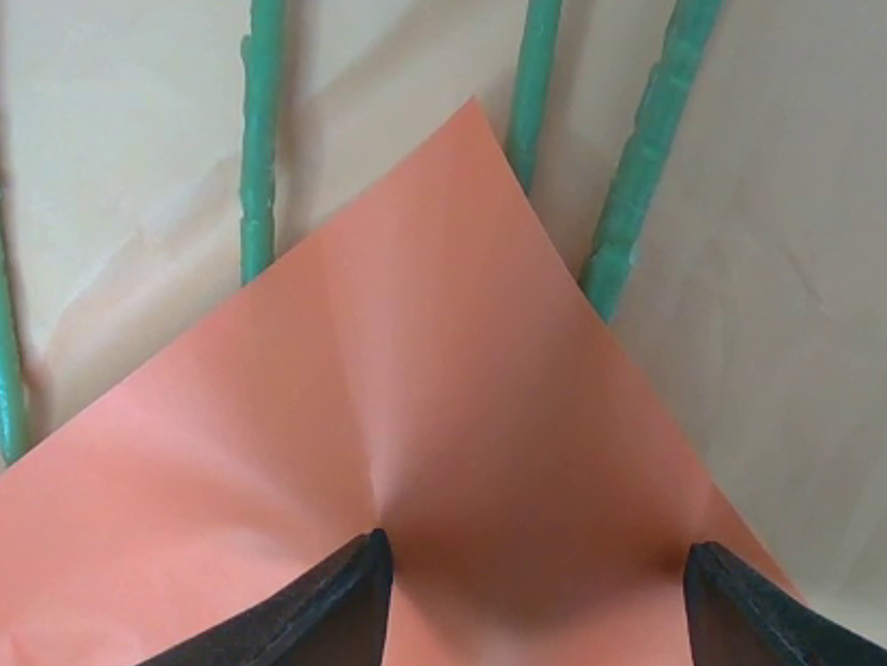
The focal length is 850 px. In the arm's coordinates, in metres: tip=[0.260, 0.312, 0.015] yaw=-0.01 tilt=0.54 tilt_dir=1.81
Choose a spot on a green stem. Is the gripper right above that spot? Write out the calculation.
Green stem: pixel (600, 276)
Spot straight below the gripper: (538, 551)
Error right in the image: about 0.011 m
Error up in the image: about 0.049 m
Image right, in the arm's axes = (cos(yaw), sin(yaw)) = (cos(-0.01), sin(-0.01)) = (1.000, -0.010)
Image up, in the arm's axes = (-sin(yaw), cos(yaw)) = (0.010, 1.000)
Move = error right * image right + error up * image up = 0.011 * (1.000, -0.010) + 0.049 * (0.010, 1.000) = (0.011, 0.049) m
New position = tip + move = (0.260, 0.312) + (0.011, 0.049) = (0.271, 0.361) m
Length of the move = sqrt(0.011^2 + 0.049^2) = 0.050 m
Lined up (within 0.02 m)? 0.050 >= 0.02, so no
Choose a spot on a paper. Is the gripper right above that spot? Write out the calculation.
Paper: pixel (415, 379)
Spot straight below the gripper: (538, 551)
Error right in the image: about -0.020 m
Error up in the image: about 0.031 m
Image right, in the arm's axes = (cos(yaw), sin(yaw)) = (cos(-0.01), sin(-0.01)) = (1.000, -0.010)
Image up, in the arm's axes = (-sin(yaw), cos(yaw)) = (0.010, 1.000)
Move = error right * image right + error up * image up = -0.020 * (1.000, -0.010) + 0.031 * (0.010, 1.000) = (-0.020, 0.031) m
New position = tip + move = (0.260, 0.312) + (-0.020, 0.031) = (0.240, 0.343) m
Length of the move = sqrt((-0.020)^2 + 0.031^2) = 0.037 m
Lined up (within 0.02 m)? 0.037 >= 0.02, so no
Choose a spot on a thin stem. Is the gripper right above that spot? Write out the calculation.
Thin stem: pixel (263, 50)
Spot straight below the gripper: (538, 551)
Error right in the image: about -0.041 m
Error up in the image: about 0.082 m
Image right, in the arm's axes = (cos(yaw), sin(yaw)) = (cos(-0.01), sin(-0.01)) = (1.000, -0.010)
Image up, in the arm's axes = (-sin(yaw), cos(yaw)) = (0.010, 1.000)
Move = error right * image right + error up * image up = -0.041 * (1.000, -0.010) + 0.082 * (0.010, 1.000) = (-0.040, 0.082) m
New position = tip + move = (0.260, 0.312) + (-0.040, 0.082) = (0.220, 0.394) m
Length of the move = sqrt((-0.040)^2 + 0.082^2) = 0.091 m
Lined up (within 0.02 m)? 0.091 >= 0.02, so no
